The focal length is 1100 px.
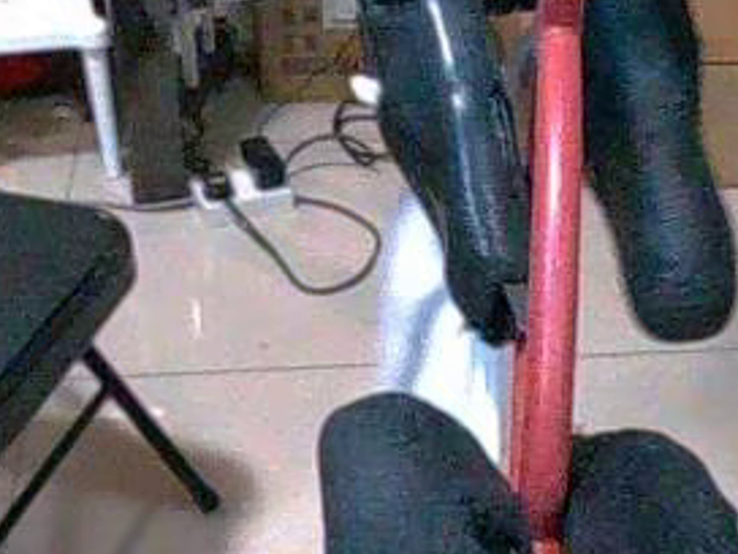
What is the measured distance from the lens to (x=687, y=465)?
101 millimetres

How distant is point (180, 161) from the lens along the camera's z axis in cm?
166.0

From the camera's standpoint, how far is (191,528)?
1176 mm

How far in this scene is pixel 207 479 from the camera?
4.041ft

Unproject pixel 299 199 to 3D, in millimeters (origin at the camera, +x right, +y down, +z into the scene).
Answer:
(-101, -114, 1688)

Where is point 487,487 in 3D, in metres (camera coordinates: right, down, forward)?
(0.008, 0.015, 0.077)

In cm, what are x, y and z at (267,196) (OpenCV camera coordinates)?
(-14.8, -11.5, 165.8)

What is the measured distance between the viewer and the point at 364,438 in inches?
3.66

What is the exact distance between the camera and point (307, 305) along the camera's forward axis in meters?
1.49

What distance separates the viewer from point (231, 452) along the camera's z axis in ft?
4.16

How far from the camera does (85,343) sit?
92.6cm

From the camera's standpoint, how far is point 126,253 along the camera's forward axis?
0.97m
